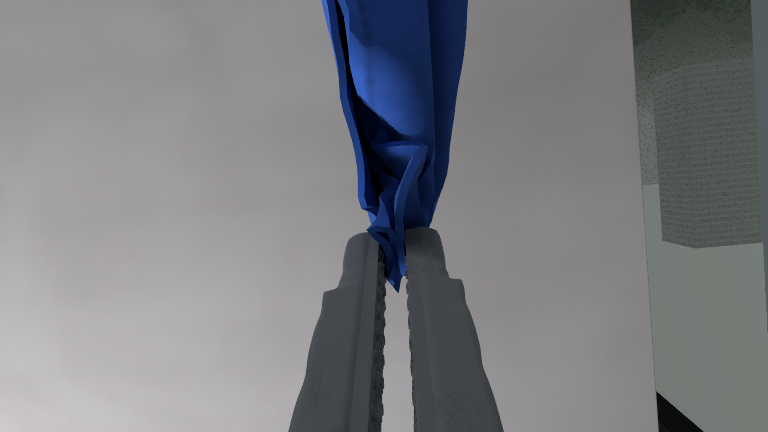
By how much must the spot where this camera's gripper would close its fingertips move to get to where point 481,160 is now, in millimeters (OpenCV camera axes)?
(155, -103, 635)

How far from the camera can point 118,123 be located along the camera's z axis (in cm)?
83.0

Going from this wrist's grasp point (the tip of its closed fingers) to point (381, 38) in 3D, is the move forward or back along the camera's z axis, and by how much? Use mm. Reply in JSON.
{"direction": "back", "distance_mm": 30}

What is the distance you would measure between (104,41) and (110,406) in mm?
626

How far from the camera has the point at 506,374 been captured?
826mm

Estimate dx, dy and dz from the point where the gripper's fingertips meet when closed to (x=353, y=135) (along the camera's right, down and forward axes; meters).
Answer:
(-0.013, -0.037, -0.014)

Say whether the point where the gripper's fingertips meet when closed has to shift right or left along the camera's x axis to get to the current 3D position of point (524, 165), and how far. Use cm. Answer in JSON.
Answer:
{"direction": "right", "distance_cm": 22.4}

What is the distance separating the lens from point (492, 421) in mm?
82

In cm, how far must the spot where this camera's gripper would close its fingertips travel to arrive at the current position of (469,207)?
65.7

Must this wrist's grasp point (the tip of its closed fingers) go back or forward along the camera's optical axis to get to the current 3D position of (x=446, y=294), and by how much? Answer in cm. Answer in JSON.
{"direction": "back", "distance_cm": 4.7}

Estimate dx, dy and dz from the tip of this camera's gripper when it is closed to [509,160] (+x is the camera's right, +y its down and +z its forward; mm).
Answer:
(199, -102, 633)

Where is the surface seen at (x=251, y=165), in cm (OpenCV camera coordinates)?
(-22.1, -8.4, 82.4)

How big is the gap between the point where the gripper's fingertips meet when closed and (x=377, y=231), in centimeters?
2.2

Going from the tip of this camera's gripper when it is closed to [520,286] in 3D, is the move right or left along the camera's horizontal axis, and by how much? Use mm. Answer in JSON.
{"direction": "right", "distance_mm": 221}

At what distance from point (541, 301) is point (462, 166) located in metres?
0.258

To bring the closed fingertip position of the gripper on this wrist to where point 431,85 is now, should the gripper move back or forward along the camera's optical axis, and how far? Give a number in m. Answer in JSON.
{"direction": "back", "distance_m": 0.019}

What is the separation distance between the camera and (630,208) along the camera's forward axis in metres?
0.796

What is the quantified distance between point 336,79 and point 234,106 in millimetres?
175

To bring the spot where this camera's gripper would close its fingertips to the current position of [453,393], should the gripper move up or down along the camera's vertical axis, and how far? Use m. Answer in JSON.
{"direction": "down", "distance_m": 0.019}

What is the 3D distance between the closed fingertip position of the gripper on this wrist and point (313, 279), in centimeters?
68.2
